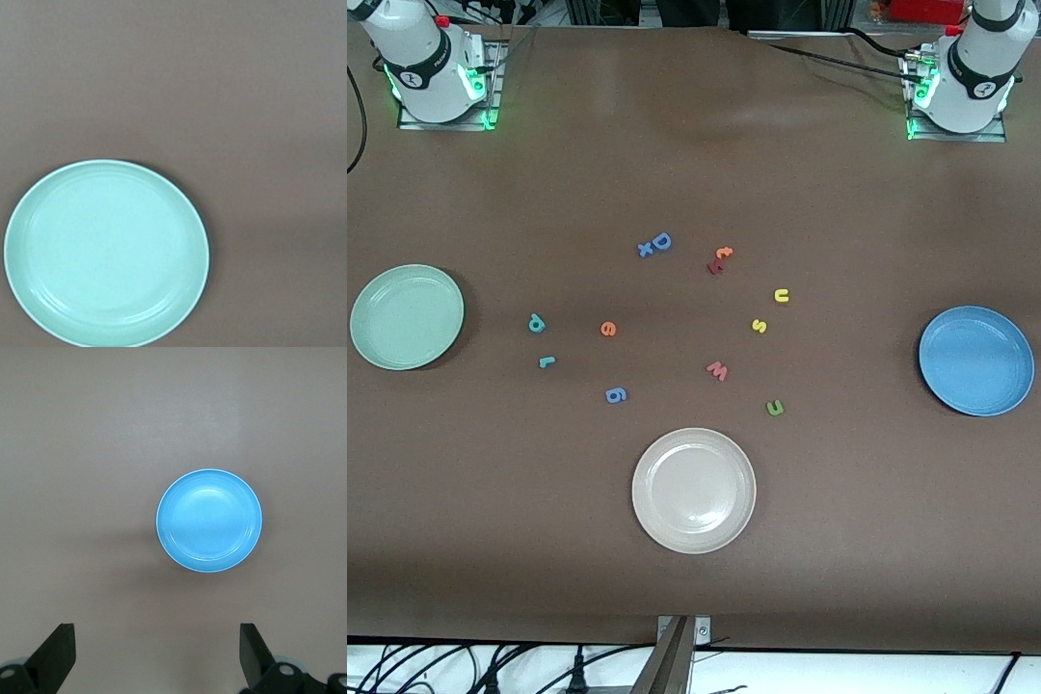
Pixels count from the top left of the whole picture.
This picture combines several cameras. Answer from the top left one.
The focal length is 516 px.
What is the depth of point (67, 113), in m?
0.490
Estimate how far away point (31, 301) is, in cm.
51.8
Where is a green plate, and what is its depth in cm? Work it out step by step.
Pixel: (105, 256)
Edge pixels: (4, 255), (209, 255)
Apparent size = 209 − 4 = 205 px
Physical size ≈ 19.9 cm
Distance = focal length × physical size / apparent size = 516 × 19.9 / 205 = 50.1 cm
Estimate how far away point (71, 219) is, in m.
0.510
